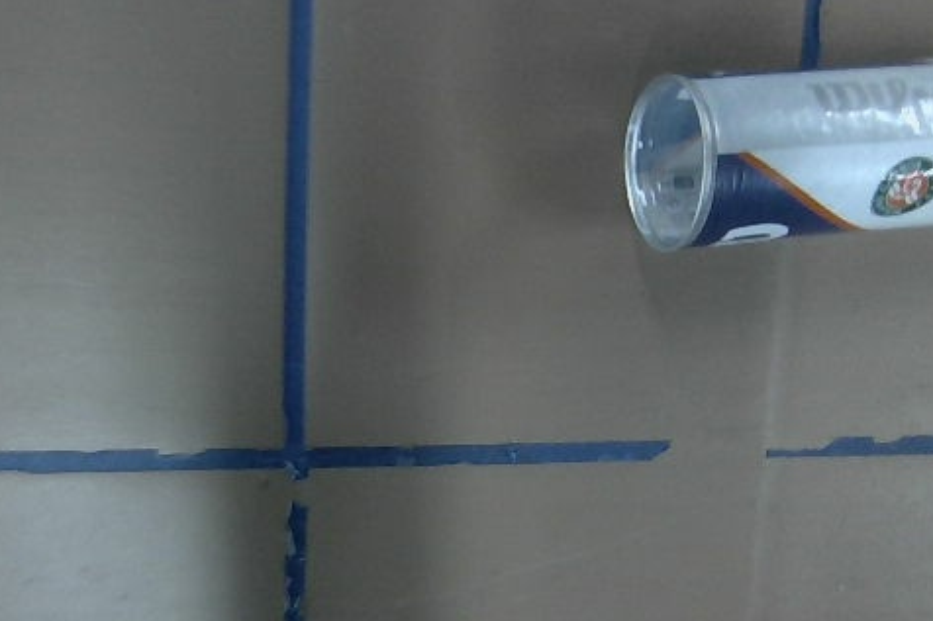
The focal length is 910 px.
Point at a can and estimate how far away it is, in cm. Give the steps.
Location: (736, 159)
Endpoints: (804, 73), (813, 231)
Apparent size = sqrt((813 - 804)**2 + (231 - 73)**2) = 158 px
Actual size ~ 6.3 cm
Distance from the camera = focal length * actual size / apparent size = 910 * 6.3 / 158 = 36.3 cm
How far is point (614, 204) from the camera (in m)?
0.414
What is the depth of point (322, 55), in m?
0.382
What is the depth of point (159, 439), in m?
0.396
